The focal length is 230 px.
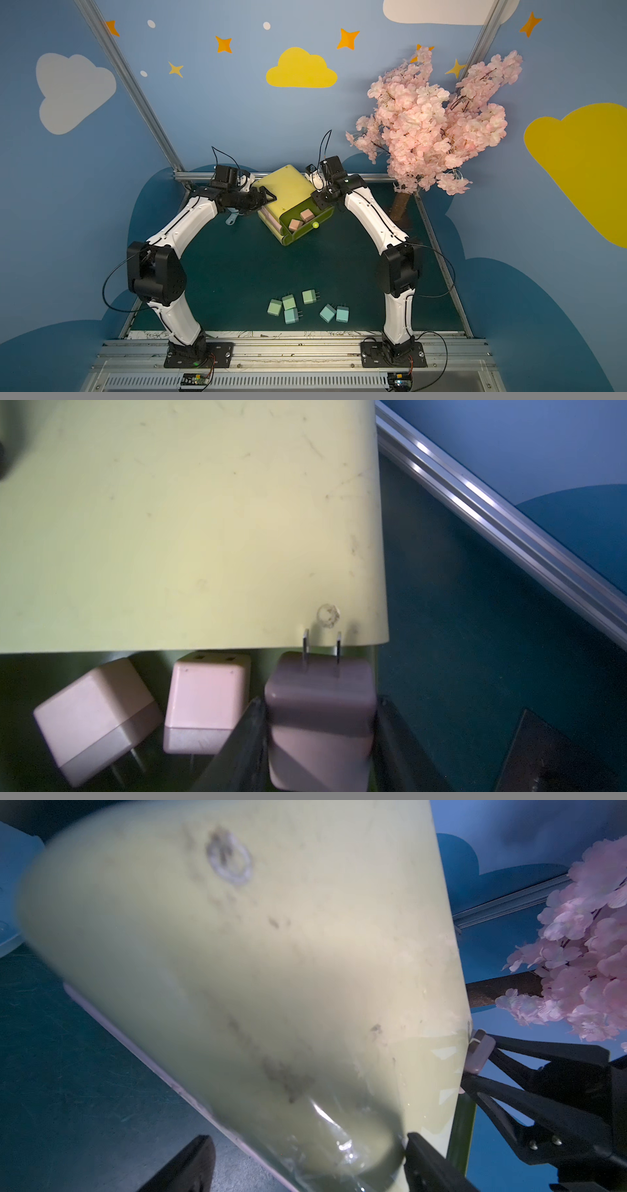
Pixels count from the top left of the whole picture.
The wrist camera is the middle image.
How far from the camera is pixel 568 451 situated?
226 mm

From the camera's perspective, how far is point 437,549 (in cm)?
35.3

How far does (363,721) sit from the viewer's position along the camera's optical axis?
83 millimetres

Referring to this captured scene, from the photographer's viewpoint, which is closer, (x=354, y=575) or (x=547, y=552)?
(x=354, y=575)

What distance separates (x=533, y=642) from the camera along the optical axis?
1.124 feet

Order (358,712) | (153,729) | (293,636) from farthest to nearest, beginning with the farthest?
1. (153,729)
2. (293,636)
3. (358,712)

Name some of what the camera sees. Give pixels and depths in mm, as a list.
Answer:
- pink plug [320,744]: 86 mm

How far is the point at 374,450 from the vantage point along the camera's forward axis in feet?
0.391

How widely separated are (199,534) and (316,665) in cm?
7.5

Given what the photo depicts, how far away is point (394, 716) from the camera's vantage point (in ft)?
0.275

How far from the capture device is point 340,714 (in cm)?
8.4

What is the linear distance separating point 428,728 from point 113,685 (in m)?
0.334

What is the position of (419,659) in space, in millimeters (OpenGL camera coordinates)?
(143, -80, -322)

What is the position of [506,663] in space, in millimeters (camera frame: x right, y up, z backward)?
(269, -88, -333)

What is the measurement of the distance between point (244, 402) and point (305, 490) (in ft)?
0.171

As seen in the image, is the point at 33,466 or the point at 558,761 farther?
the point at 558,761

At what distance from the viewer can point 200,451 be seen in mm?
108

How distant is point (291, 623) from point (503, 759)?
1.239 ft
